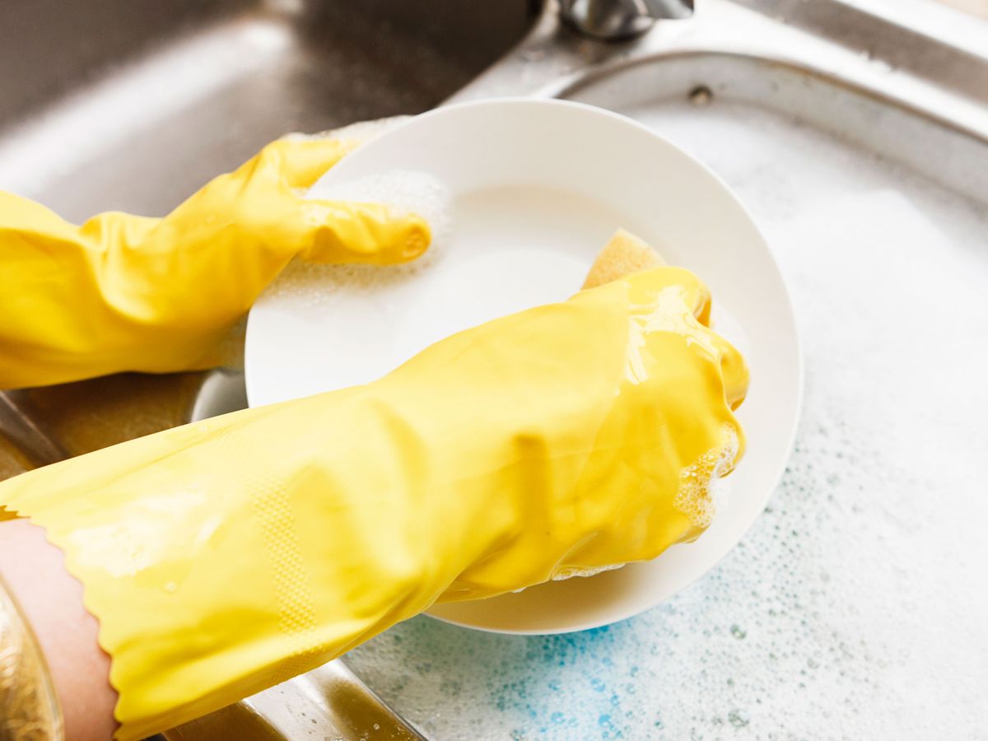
**In this picture, how far from the camera is the yellow sponge? A rough figure will do.**
I'd say 16 inches.

**By how much does the camera's distance to the spot at pixel (832, 95) exceed its distance to the spot at pixel (581, 520)? A rough figure will do.**
Something like 6 inches.

**I'd like to know the distance between the white ceramic bowl @ (534, 261) and the yellow sponge @ (622, 258). A rough figure will do.**
~2 inches

**Is the spot at pixel (246, 135) in front of the white ceramic bowl, as seen from the camera? Yes or no?**
No.

**Is the spot at pixel (955, 280) at less than 26 inches from the camera? Yes or no?**
Yes.

